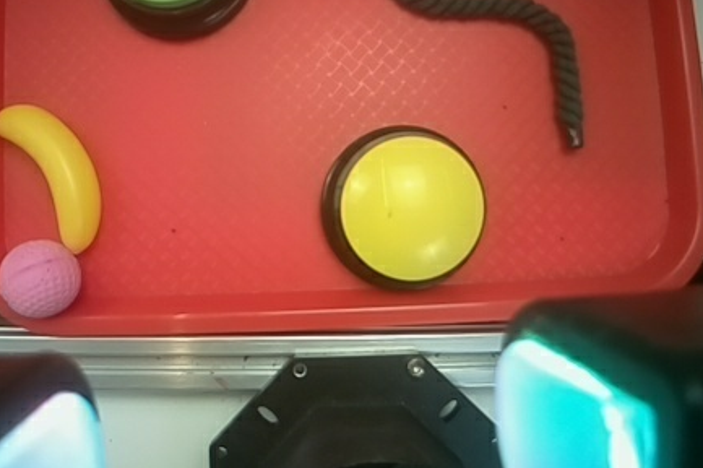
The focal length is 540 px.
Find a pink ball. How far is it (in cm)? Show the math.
Pixel: (41, 278)
Opposite edges: (38, 241), (38, 319)
Apparent size = 319 - 241 = 78 px
Actual size ≈ 4.1 cm
Distance from the camera = focal length × actual size / apparent size = 540 × 4.1 / 78 = 28.4 cm
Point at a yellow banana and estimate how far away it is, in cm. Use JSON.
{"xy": [57, 171], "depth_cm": 28.4}
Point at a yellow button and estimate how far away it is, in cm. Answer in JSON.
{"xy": [408, 208], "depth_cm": 26.2}
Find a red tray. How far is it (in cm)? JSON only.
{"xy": [301, 285], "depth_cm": 29.4}
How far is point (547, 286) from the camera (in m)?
0.292
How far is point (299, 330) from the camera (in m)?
0.292
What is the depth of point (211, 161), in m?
0.298
